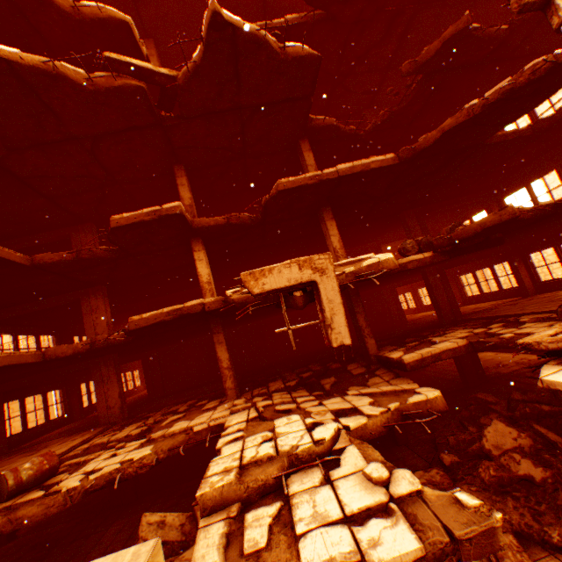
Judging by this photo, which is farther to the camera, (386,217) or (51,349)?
(386,217)

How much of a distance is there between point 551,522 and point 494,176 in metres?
12.9

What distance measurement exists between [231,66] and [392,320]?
621 inches

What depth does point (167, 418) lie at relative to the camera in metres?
9.23

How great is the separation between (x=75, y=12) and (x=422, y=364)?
13312 mm

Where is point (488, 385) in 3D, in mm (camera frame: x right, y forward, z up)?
(8909, 12055, -4502)

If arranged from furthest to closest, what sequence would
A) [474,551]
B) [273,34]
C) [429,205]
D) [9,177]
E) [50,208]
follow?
[429,205] → [50,208] → [9,177] → [273,34] → [474,551]

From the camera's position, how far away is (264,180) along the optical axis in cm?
1348

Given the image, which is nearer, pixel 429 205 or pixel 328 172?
pixel 328 172

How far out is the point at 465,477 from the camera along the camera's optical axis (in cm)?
638

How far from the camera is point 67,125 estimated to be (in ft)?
25.8

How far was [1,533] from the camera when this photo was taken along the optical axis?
192 inches

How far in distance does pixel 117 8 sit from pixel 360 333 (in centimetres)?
1498

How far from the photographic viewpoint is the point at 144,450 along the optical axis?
6.23 m

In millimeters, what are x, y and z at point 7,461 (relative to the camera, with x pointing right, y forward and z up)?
(-8905, 9148, -5875)

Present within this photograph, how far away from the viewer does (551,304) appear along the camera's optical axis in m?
9.50

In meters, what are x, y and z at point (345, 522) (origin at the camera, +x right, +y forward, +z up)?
(0.68, 2.95, -2.54)

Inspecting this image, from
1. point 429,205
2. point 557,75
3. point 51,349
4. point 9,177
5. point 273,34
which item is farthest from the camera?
point 429,205

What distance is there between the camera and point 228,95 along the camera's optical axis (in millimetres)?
8422

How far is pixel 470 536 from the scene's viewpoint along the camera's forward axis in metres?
2.57

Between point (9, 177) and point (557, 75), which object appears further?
point (9, 177)

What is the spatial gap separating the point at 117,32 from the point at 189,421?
11.1m

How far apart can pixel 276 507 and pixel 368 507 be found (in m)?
1.08
